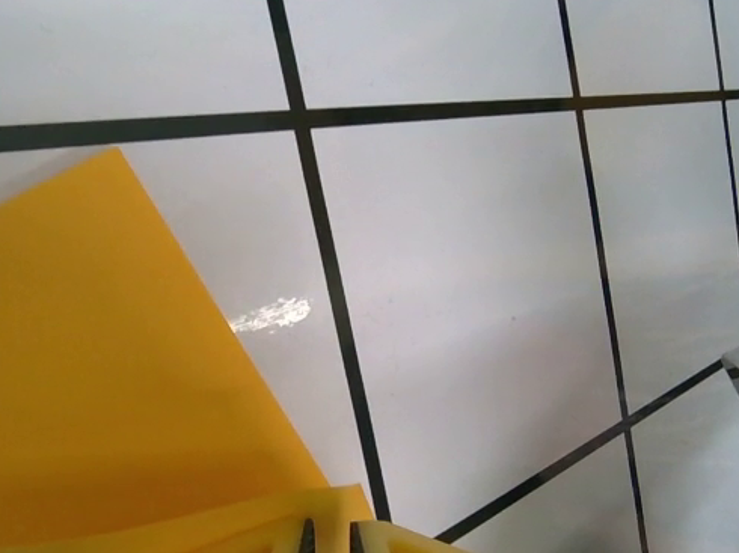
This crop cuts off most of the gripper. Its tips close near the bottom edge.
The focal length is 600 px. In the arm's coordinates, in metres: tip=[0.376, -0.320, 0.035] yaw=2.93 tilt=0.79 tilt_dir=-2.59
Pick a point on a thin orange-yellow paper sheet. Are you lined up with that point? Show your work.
Thin orange-yellow paper sheet: at (58, 398)
Going straight down, the gripper lands at: (257, 514)
Offset right in the image ~ -0.036 m
Offset up in the image ~ 0.024 m
Image right, in the arm's axes = (cos(yaw), sin(yaw)) = (cos(2.93), sin(2.93)) = (-0.978, 0.210)
Image up, in the arm's axes = (-sin(yaw), cos(yaw)) = (-0.210, -0.978)
Move = offset right * image right + offset up * image up = -0.036 * (-0.978, 0.210) + 0.024 * (-0.210, -0.978) = (0.030, -0.031) m
Goal = tip + move = (0.376, -0.320) + (0.030, -0.031) = (0.406, -0.351) m
Distance to move = sqrt(0.030**2 + (-0.031)**2) = 0.043 m
Lined up (within 0.02 m)? 0.043 >= 0.02, so no
